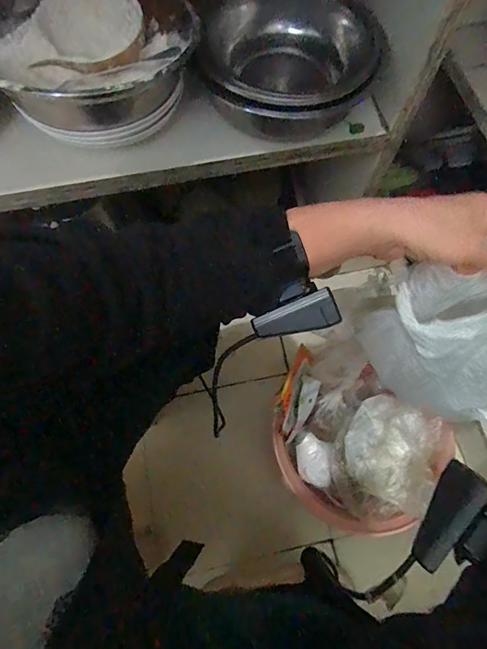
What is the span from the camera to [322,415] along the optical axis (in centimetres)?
67.7

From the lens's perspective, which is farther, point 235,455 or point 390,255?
point 235,455

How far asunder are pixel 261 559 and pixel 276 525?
58 millimetres

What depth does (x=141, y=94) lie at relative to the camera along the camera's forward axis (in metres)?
0.400

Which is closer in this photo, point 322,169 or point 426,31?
point 426,31

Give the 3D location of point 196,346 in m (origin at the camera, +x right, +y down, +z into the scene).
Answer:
(-0.079, 0.037, 0.690)

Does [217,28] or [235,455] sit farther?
[235,455]

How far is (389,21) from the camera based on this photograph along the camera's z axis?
40.5 cm

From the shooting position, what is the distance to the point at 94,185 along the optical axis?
489 millimetres

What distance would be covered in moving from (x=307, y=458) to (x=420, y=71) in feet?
1.911

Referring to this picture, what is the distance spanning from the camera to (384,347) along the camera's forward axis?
47.3 cm

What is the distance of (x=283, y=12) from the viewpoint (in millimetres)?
503

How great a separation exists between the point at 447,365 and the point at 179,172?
38.3 centimetres

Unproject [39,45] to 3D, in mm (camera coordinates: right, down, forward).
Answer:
(-226, -309, 438)

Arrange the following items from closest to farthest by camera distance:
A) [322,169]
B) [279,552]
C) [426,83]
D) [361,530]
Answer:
[426,83] < [322,169] < [361,530] < [279,552]

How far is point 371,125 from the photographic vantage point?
0.505m

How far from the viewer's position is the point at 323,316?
0.322 meters

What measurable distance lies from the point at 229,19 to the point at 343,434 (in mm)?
627

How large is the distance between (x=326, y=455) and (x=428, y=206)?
49.6 centimetres

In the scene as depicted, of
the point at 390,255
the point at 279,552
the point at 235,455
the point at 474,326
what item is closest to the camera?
the point at 390,255

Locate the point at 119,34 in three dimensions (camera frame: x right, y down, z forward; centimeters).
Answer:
(-13.8, -32.4, 44.0)

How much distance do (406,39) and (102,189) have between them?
1.258 ft

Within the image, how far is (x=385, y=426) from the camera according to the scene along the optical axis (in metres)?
0.686
